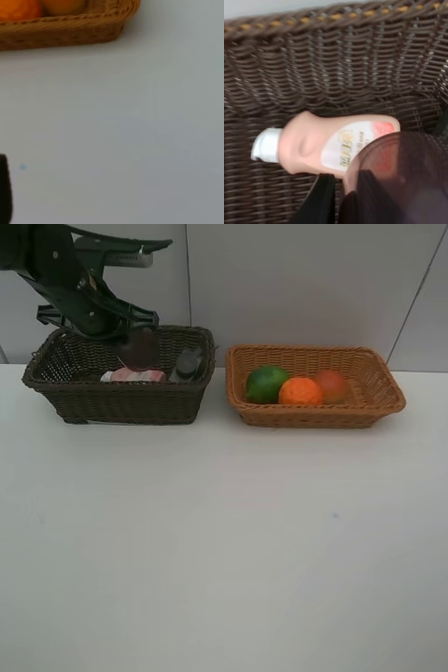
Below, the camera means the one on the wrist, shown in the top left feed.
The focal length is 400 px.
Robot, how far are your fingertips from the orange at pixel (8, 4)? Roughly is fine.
Approx. 42 cm
